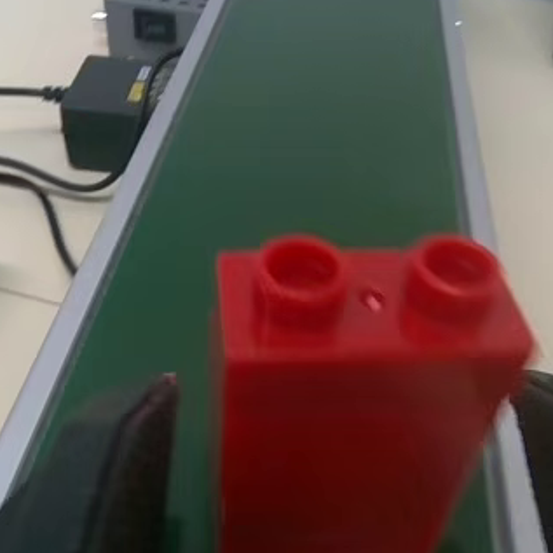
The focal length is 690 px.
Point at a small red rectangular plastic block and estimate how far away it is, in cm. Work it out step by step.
Position in the image: (360, 407)
Edges: (218, 441), (484, 438)
Size in the image = √((484 − 218)² + (441 − 438)²) = 266 px
Actual size ≈ 3.3 cm
Depth = focal length × actual size ÷ size in the image = 690 × 3.3 ÷ 266 = 8.6 cm
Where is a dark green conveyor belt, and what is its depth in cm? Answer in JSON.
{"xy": [323, 102], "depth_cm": 22.0}
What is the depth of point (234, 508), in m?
0.089
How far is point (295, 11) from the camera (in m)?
0.269
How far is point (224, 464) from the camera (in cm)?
8.8
